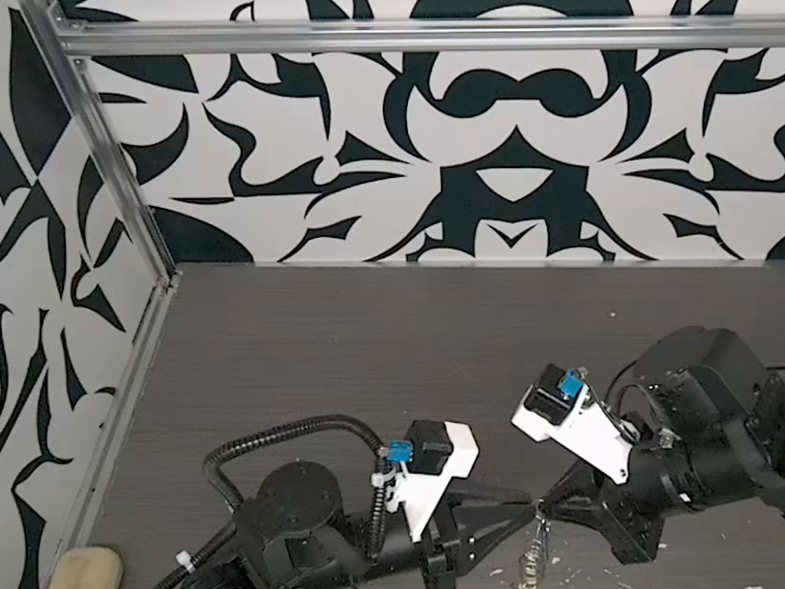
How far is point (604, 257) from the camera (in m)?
1.27
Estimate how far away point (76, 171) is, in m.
1.05
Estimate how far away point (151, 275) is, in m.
1.26
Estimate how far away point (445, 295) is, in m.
1.24
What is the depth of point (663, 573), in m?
0.91
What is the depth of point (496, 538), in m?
0.60
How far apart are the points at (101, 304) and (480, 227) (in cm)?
60.0
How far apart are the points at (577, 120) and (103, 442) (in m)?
0.84
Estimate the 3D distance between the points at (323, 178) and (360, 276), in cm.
18.4
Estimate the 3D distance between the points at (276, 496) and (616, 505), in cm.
23.5
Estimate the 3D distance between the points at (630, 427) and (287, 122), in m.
0.76
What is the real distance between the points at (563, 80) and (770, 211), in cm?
42.2
